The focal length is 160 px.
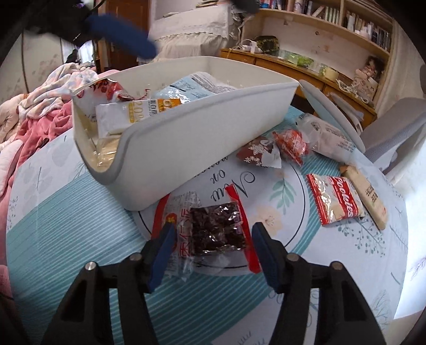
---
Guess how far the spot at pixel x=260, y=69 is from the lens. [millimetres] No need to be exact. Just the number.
250
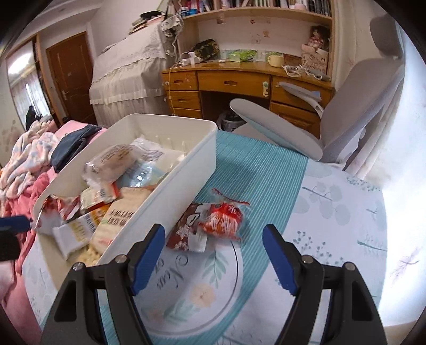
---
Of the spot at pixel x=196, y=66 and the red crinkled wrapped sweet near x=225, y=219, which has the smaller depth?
red crinkled wrapped sweet near x=225, y=219
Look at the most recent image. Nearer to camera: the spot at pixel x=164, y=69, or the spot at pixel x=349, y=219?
spot at pixel x=349, y=219
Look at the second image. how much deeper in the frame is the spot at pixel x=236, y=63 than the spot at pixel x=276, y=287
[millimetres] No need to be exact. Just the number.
739
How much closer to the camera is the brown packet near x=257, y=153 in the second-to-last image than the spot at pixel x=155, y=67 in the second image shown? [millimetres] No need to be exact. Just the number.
857
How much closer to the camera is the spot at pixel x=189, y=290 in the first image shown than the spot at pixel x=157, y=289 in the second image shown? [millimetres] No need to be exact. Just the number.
63
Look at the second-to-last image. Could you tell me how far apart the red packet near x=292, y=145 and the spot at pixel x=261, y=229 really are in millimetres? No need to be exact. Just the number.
137
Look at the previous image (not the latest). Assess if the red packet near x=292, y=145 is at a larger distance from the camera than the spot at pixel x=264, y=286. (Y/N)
Y
